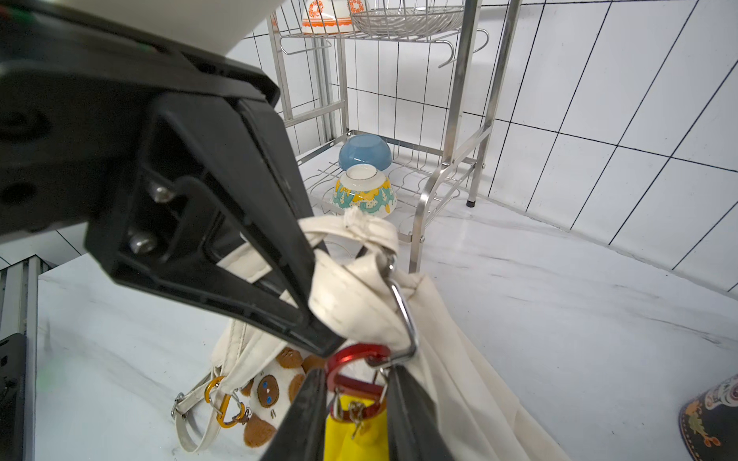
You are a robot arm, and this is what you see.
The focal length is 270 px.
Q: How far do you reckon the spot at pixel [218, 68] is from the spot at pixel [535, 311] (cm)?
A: Roughly 42.4 cm
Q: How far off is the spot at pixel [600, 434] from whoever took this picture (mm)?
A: Roughly 272 mm
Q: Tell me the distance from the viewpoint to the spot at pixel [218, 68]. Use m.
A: Roughly 0.091 m
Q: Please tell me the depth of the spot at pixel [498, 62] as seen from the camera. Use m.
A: Roughly 0.393 m
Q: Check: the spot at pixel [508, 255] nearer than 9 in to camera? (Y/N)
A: N
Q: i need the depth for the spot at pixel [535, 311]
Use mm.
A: Roughly 371 mm
